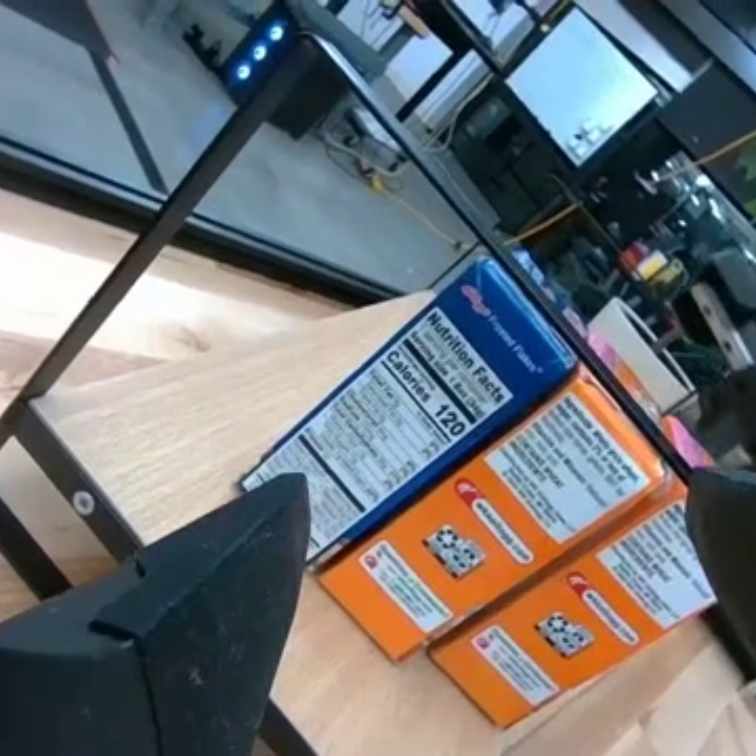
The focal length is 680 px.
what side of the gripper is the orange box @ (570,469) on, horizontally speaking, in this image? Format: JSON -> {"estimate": "right"}
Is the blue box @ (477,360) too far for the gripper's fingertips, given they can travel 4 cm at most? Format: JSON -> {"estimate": true}
